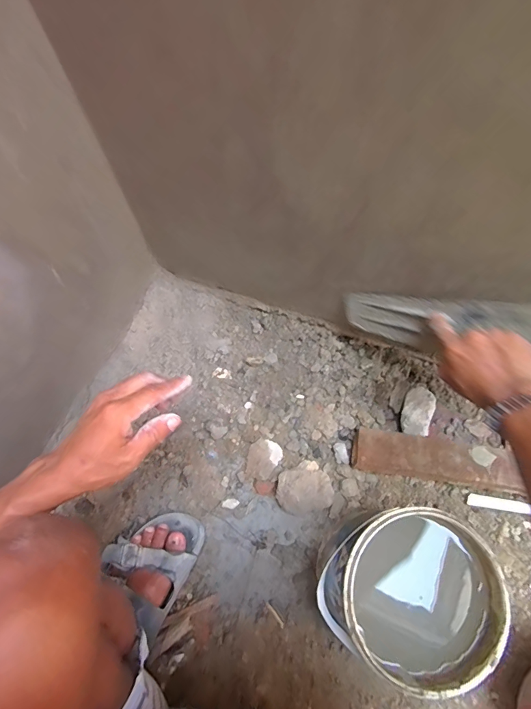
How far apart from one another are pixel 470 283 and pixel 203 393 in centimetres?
43.2

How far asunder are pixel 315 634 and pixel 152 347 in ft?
1.705

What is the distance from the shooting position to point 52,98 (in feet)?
1.217

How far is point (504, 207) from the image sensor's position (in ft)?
1.229

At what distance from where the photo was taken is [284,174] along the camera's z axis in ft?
1.377

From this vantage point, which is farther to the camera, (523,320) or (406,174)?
(523,320)

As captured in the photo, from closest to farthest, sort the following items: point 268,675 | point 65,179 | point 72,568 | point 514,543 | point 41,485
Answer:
1. point 72,568
2. point 41,485
3. point 65,179
4. point 268,675
5. point 514,543

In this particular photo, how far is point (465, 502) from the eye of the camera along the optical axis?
2.086ft

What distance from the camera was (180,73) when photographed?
361mm

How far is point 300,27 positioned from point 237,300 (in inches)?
18.08

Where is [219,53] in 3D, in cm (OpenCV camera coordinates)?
(-3.7, -24.0, 33.3)

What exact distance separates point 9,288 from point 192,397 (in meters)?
0.324

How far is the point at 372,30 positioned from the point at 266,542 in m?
0.615

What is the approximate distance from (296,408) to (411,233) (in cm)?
33.2

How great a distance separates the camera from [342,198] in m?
0.427

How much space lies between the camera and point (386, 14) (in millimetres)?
270

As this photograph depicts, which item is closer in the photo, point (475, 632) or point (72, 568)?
point (72, 568)

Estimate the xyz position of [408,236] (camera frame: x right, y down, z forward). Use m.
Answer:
(0.160, -0.131, 0.457)

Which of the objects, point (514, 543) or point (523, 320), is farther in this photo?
point (514, 543)

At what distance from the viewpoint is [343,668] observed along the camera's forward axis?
1.789 feet

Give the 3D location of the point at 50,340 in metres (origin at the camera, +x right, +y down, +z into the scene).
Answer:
(-0.281, -0.017, 0.524)

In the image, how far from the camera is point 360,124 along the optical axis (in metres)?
0.343

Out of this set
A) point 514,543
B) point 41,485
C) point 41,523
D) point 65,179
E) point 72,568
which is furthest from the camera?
point 514,543
